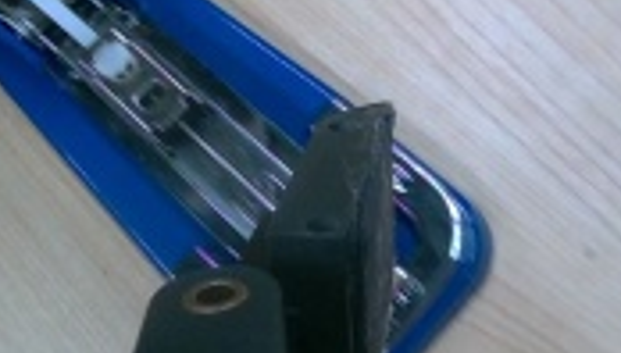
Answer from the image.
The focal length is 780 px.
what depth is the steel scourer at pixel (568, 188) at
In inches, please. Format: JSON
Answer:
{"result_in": null}
What depth would a depth sensor at the camera report for the stapler at pixel (91, 62)? In inches, please. Format: JSON
Answer:
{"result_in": 7.6}
